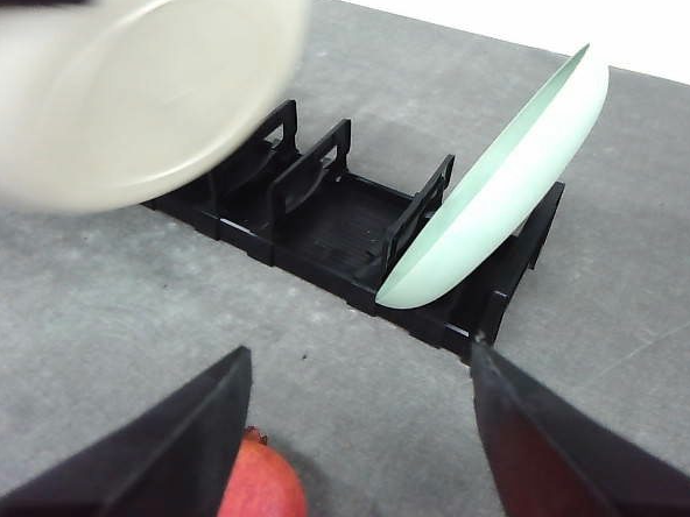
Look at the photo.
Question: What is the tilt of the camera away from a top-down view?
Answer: approx. 42 deg

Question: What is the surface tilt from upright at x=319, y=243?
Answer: approx. 86 deg

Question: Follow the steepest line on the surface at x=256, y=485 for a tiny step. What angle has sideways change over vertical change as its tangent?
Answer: approx. 66 deg

